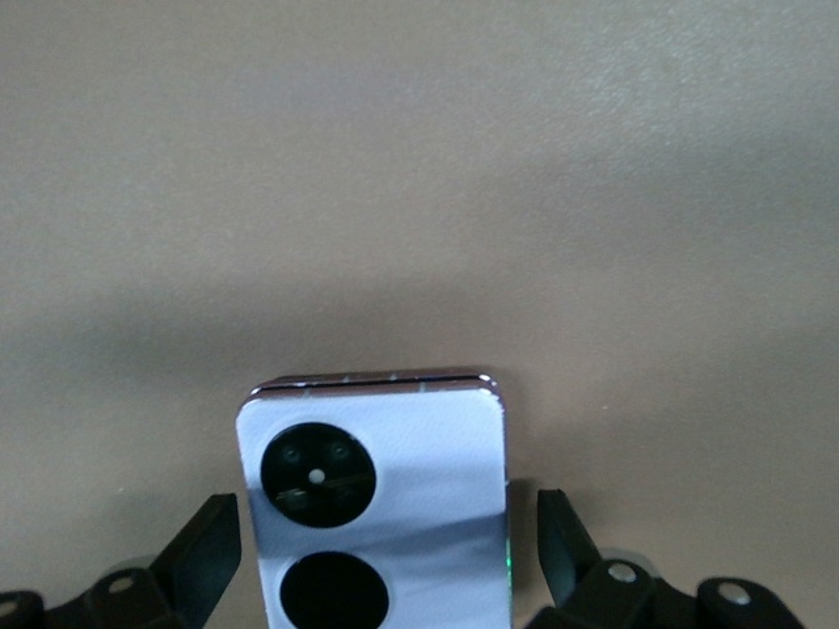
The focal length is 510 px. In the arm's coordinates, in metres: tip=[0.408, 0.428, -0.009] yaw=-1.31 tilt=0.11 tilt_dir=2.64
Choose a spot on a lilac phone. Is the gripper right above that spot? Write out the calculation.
Lilac phone: pixel (374, 503)
Where the gripper would land: (389, 501)
Offset right in the image ≈ 0.000 m
Offset up in the image ≈ 0.016 m
Image right, in the arm's axes = (cos(yaw), sin(yaw)) = (cos(-1.31), sin(-1.31)) = (0.258, -0.966)
Image up, in the arm's axes = (-sin(yaw), cos(yaw)) = (0.966, 0.258)
Move = offset right · image right + offset up · image up = 0.000 · (0.258, -0.966) + 0.016 · (0.966, 0.258) = (0.015, 0.004) m
Target = tip + move = (0.408, 0.428) + (0.015, 0.004) = (0.423, 0.432) m
Distance to move = √(0.015² + 0.004²) = 0.016 m
Lined up (within 0.02 m)? 0.016 < 0.02, so yes
